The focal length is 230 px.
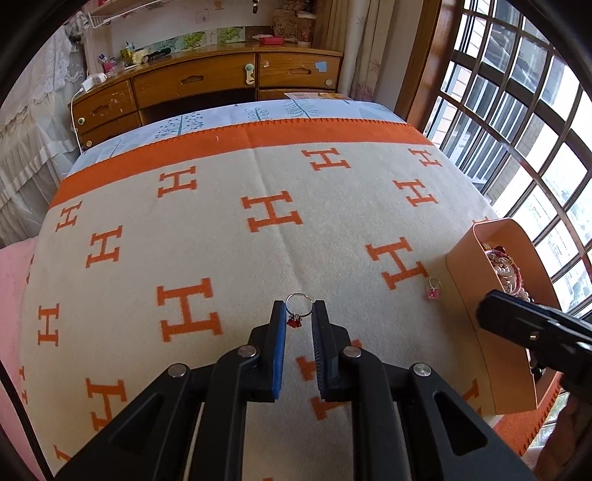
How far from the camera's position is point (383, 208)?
0.216 m

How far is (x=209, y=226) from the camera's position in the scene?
0.616 feet

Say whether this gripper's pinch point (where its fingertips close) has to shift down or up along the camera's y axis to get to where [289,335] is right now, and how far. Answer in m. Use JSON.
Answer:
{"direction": "down", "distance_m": 0.021}

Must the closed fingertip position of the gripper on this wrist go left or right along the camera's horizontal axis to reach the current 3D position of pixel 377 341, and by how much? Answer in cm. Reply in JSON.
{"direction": "right", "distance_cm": 5.8}

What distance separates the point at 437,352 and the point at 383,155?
0.251m

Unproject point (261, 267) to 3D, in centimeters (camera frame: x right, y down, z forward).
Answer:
(-2.5, 1.2, 17.0)

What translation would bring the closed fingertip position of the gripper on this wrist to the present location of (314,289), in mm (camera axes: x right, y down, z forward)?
(14, -7, 32)

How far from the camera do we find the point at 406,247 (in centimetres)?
19.1

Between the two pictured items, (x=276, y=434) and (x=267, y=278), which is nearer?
(x=276, y=434)

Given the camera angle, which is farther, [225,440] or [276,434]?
[276,434]

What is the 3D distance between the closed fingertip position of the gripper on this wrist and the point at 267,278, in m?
0.042

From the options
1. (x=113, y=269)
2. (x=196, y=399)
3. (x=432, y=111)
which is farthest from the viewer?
(x=432, y=111)

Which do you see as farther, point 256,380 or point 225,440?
point 256,380

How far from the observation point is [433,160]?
0.293 meters

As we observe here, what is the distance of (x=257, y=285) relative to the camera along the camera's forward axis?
0.530 feet

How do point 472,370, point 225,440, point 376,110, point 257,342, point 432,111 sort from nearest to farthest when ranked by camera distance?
1. point 225,440
2. point 257,342
3. point 472,370
4. point 376,110
5. point 432,111

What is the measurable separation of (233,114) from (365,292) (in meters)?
0.340

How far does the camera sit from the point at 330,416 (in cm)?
11.4

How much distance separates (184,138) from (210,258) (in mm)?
216

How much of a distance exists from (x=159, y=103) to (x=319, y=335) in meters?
1.003

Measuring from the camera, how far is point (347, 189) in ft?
0.742

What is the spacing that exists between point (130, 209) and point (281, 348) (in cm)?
21.8

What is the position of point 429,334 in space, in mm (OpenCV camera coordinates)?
(105, 65, 147)

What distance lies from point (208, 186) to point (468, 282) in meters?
0.265

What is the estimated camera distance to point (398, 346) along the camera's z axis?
0.142 meters

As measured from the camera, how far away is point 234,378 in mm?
64

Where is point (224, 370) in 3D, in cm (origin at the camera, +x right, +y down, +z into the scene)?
(-2.4, 4.1, 6.7)
